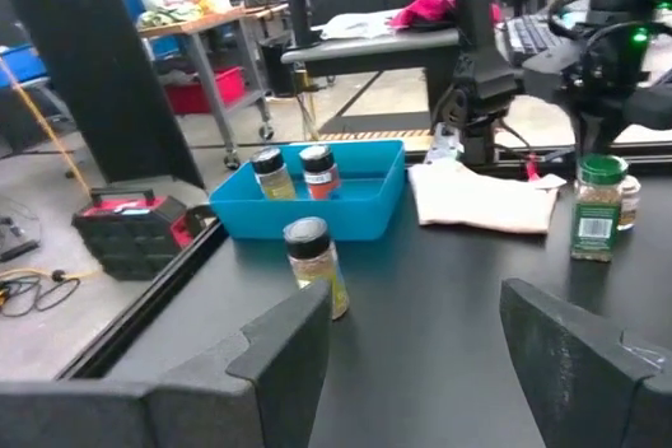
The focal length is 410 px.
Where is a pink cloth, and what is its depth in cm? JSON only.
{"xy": [485, 196], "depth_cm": 55.3}
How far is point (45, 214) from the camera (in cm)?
287.6
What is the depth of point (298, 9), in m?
0.99
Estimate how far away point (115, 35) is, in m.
2.26
